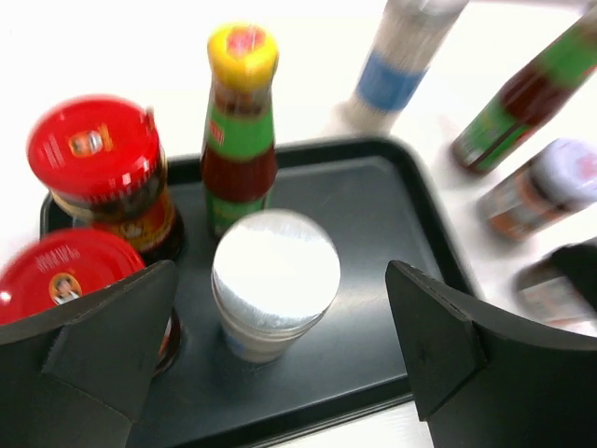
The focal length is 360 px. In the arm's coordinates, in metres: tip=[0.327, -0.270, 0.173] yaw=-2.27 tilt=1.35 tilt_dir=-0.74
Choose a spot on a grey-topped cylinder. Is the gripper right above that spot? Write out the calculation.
Grey-topped cylinder: pixel (276, 263)
Spot straight below the gripper: (276, 278)
Offset right in the image ≈ -0.001 m
Offset up in the image ≈ 0.007 m
Image right, in the arm's axes = (cos(yaw), sin(yaw)) = (cos(-2.27), sin(-2.27)) = (-0.644, -0.765)
Image up, in the arm's axes = (-sin(yaw), cos(yaw)) = (0.765, -0.644)
Move = offset right × image right + offset up × image up = -0.001 × (-0.644, -0.765) + 0.007 × (0.765, -0.644) = (0.006, -0.004) m
New position = tip + move = (0.327, -0.270) + (0.006, -0.004) = (0.333, -0.274) m
Distance to move = √(0.006² + (-0.004)²) = 0.007 m
Lined up (within 0.02 m)? 0.007 < 0.02, so yes
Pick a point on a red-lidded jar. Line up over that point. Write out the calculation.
Red-lidded jar: pixel (94, 149)
Spot straight below the gripper: (276, 278)
Offset right in the image ≈ -0.097 m
Offset up in the image ≈ 0.072 m
Image right, in the arm's axes = (cos(yaw), sin(yaw)) = (cos(-2.27), sin(-2.27)) = (-0.644, -0.765)
Image up, in the arm's axes = (-sin(yaw), cos(yaw)) = (0.765, -0.644)
Move = offset right × image right + offset up × image up = -0.097 × (-0.644, -0.765) + 0.072 × (0.765, -0.644) = (0.118, 0.028) m
New position = tip + move = (0.327, -0.270) + (0.118, 0.028) = (0.445, -0.242) m
Distance to move = √(0.118² + 0.028²) = 0.121 m
Already lined up (within 0.02 m)? 0.121 ≥ 0.02, so no
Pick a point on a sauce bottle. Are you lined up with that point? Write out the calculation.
Sauce bottle: pixel (239, 165)
Spot straight below the gripper: (276, 278)
Offset right in the image ≈ -0.021 m
Offset up in the image ≈ 0.079 m
Image right, in the arm's axes = (cos(yaw), sin(yaw)) = (cos(-2.27), sin(-2.27)) = (-0.644, -0.765)
Image up, in the arm's axes = (-sin(yaw), cos(yaw)) = (0.765, -0.644)
Move = offset right × image right + offset up × image up = -0.021 × (-0.644, -0.765) + 0.079 × (0.765, -0.644) = (0.074, -0.035) m
New position = tip + move = (0.327, -0.270) + (0.074, -0.035) = (0.401, -0.305) m
Distance to move = √(0.074² + (-0.035)²) = 0.082 m
Lined up (within 0.02 m)? 0.082 ≥ 0.02, so no
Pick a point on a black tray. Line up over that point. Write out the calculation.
Black tray: pixel (361, 189)
Spot straight below the gripper: (276, 278)
Offset right in the image ≈ 0.103 m
Offset up in the image ≈ 0.151 m
Image right, in the arm's axes = (cos(yaw), sin(yaw)) = (cos(-2.27), sin(-2.27)) = (-0.644, -0.765)
Image up, in the arm's axes = (-sin(yaw), cos(yaw)) = (0.765, -0.644)
Move = offset right × image right + offset up × image up = 0.103 × (-0.644, -0.765) + 0.151 × (0.765, -0.644) = (0.049, -0.176) m
New position = tip + move = (0.327, -0.270) + (0.049, -0.176) = (0.376, -0.446) m
Distance to move = √(0.049² + (-0.176)²) = 0.183 m
Already lined up (within 0.02 m)? 0.183 ≥ 0.02, so no
